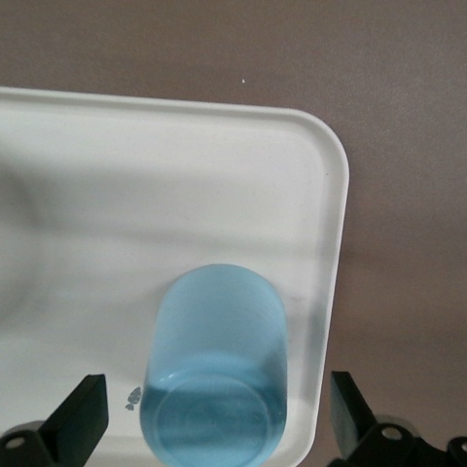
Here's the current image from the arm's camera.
Find the displacement vector from the gripper fingertips to the light blue cup, in inches, with components along the camera axes, x right, y down, z forward.
[0.0, -0.2, -1.4]
